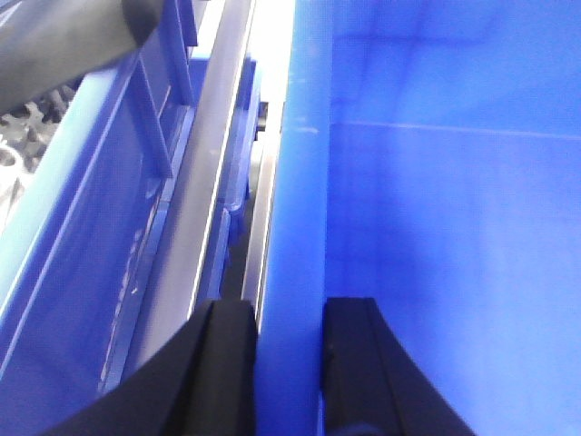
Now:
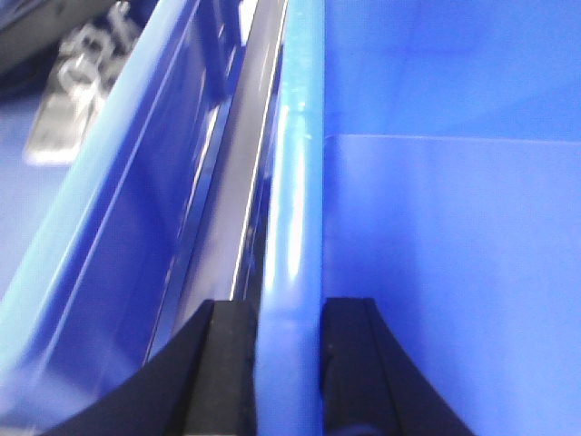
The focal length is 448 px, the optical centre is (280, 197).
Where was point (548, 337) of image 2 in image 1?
[524, 374]
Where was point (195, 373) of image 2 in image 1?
on the gripper
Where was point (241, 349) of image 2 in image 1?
on the gripper
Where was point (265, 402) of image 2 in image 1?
moved
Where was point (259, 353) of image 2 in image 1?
moved
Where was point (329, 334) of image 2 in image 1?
on the gripper
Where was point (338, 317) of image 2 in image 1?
on the gripper
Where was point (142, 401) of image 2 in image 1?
on the gripper
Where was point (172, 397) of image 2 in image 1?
on the gripper
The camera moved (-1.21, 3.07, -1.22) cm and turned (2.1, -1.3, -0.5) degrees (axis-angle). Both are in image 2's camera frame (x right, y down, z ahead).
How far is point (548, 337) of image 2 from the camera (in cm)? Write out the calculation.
In image 1: (524, 374)
Lens distortion: small
Without the rotation = (524, 374) rotated by (-2.1, 1.3, 0.5) degrees = (540, 398)
Disparity in y = 398 - 337 = 61 px
Pixels from centre = 398 - 197 = 201 px
Depth = (focal length * move down - pixels from centre * move ahead) / disparity = (448 * 3.07 - 201 * (-1.22)) / 61 = (1375.36 - (-245.22)) / 61 = 1620.58 / 61 = 26.6 cm
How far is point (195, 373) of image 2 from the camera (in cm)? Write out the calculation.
In image 1: it moves with the camera, so can't triangulate
Depth ~ 8.2 cm
